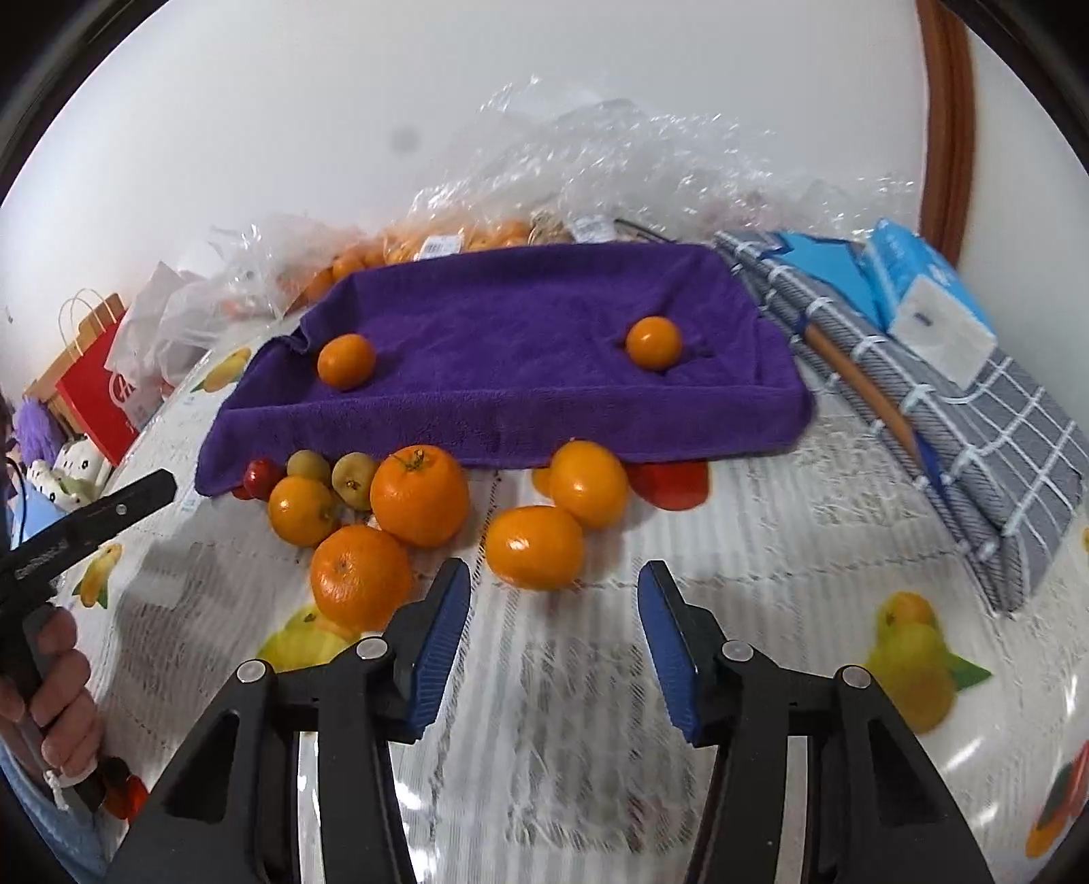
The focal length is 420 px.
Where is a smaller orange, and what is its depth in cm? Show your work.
Position in the image: (655, 342)
Opposite edges: (635, 324), (675, 364)
Apparent span = √((675 - 635)² + (364 - 324)²) = 57 px
True span ≈ 3.1 cm
Distance from the camera = focal length · true span / apparent span = 420 · 3.1 / 57 = 22.8 cm
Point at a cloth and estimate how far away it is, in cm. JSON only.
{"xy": [504, 360], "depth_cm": 25.5}
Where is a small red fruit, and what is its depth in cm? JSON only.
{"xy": [263, 474], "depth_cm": 19.2}
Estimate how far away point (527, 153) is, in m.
0.371
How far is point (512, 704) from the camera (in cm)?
12.4
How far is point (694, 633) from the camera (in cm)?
8.2
